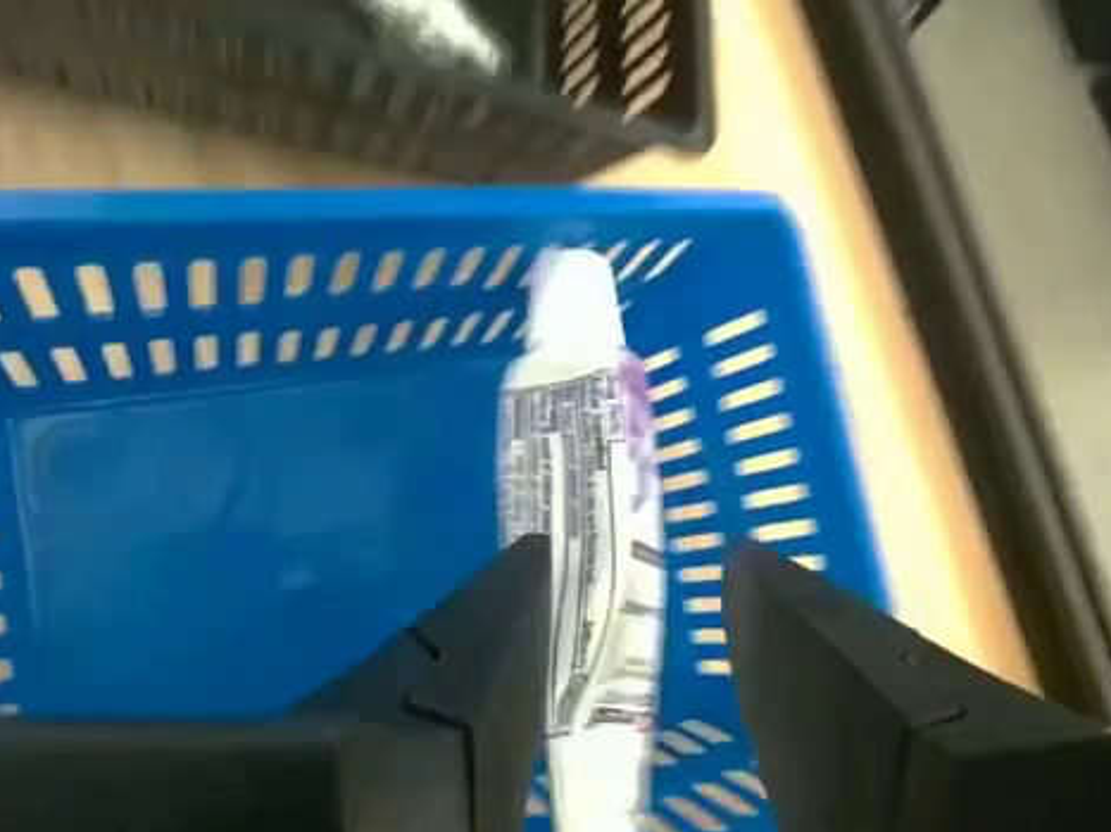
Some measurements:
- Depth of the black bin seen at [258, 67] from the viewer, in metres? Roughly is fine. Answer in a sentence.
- The distance from the camera to the black bin seen at [258, 67] is 0.13 metres.
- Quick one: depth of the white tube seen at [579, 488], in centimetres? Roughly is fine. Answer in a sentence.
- Seen from the camera, the white tube seen at [579, 488] lies at a depth of 12 centimetres.
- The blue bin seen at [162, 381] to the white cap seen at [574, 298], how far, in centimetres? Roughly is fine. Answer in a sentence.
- The estimated distance from the white cap seen at [574, 298] to the blue bin seen at [162, 381] is 7 centimetres.
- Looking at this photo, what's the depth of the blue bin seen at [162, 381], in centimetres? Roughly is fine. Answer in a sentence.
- The estimated depth of the blue bin seen at [162, 381] from the camera is 14 centimetres.
